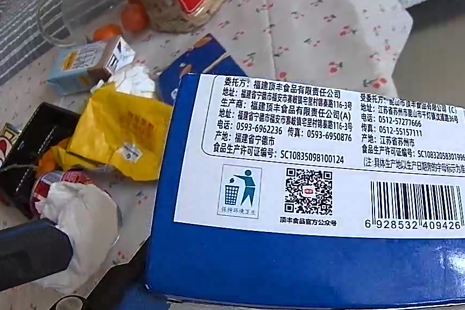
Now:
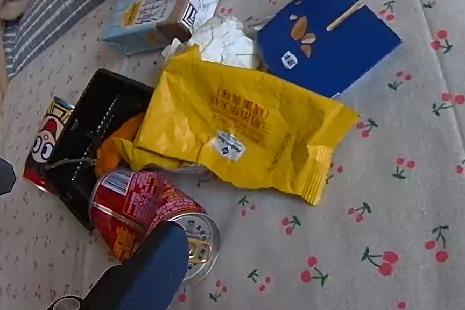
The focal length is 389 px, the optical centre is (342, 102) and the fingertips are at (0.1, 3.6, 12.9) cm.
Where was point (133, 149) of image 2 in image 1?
[65, 155]
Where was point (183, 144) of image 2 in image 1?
[100, 151]
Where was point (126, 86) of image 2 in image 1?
[62, 116]
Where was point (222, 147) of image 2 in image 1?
[126, 154]
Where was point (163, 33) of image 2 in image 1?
[92, 77]
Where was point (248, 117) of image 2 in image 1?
[144, 131]
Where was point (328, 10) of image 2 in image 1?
[205, 59]
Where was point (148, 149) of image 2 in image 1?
[76, 153]
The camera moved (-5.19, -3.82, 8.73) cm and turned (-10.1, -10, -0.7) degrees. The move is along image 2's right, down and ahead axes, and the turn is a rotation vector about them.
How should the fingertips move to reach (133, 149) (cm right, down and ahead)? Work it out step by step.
Match in image 1: (65, 155)
Lens distortion: too large to triangulate
Depth by eye ~ 21.3 cm
Right of the camera ~ -12.8 cm
Down from the camera ~ 2.9 cm
Offset = (right, down, depth) - fingertips = (-12.8, 2.9, 21.3) - (0.1, 3.6, 12.9) = (-12.9, -0.7, 8.4) cm
If I closed now, would that point be between the fingertips? no
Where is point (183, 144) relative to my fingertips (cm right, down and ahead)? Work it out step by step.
Match in image 1: (100, 151)
Lens distortion: too large to triangulate
Depth by eye ~ 21.6 cm
Right of the camera ~ -9.4 cm
Down from the camera ~ 2.5 cm
Offset = (right, down, depth) - fingertips = (-9.4, 2.5, 21.6) - (0.1, 3.6, 12.9) = (-9.5, -1.1, 8.7) cm
If I closed now, would that point be between the fingertips? no
